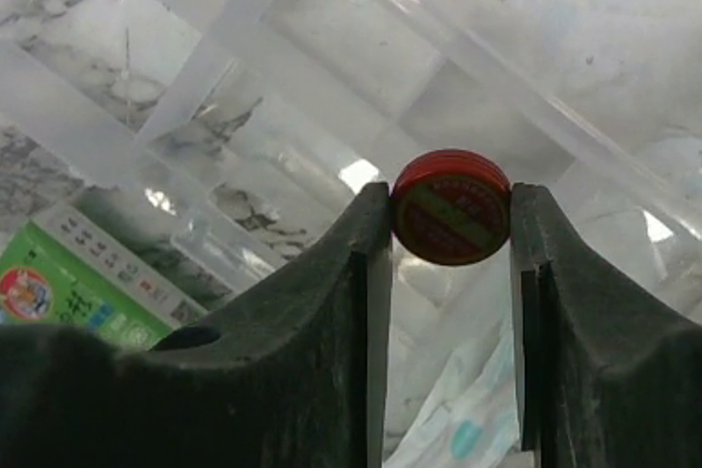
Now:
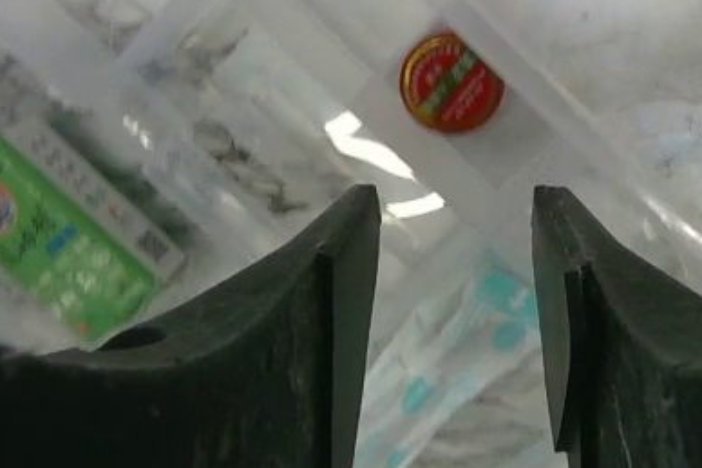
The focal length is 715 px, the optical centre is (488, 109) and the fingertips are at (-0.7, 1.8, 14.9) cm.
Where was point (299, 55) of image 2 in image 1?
[313, 112]
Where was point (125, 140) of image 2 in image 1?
[150, 212]
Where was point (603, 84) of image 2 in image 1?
[614, 124]
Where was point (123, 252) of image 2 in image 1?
[160, 324]
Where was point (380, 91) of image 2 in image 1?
[396, 136]
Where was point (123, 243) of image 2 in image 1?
[159, 315]
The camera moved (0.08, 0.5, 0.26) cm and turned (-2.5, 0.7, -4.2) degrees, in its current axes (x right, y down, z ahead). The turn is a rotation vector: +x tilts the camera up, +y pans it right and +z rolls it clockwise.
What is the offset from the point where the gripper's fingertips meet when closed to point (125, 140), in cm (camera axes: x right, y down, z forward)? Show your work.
Match in image 1: (150, 212)
Lens distortion: small, but there's too little parallax to triangulate reliably
Estimated depth: about 19.9 cm
Right of the camera = (x - centre x) * depth / focal length = (125 - 488) * 19.9 / 715 = -10.1 cm
Down from the camera = (y - centre y) * depth / focal length = (140 - 109) * 19.9 / 715 = 0.9 cm
From the fingertips = (right, down, depth) - fingertips = (-10.1, 0.9, 19.9) - (-0.7, 1.8, 14.9) = (-9.4, -0.9, 5.0) cm
Between the fingers? no
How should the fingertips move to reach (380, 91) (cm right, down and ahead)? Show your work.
Match in image 1: (396, 136)
Lens distortion: small
Corrected for the turn = (396, 136) rotated by (2.5, -0.7, 4.2) degrees = (387, 98)
Parallax in x = 387 - 380 = 7 px, too small to triangulate
Estimated depth: about 18.8 cm
Right of the camera = (x - centre x) * depth / focal length = (380 - 488) * 18.8 / 715 = -2.8 cm
Down from the camera = (y - centre y) * depth / focal length = (91 - 109) * 18.8 / 715 = -0.5 cm
From the fingertips = (right, down, depth) - fingertips = (-2.8, -0.5, 18.8) - (-0.7, 1.8, 14.9) = (-2.1, -2.3, 3.9) cm
Between the fingers? no
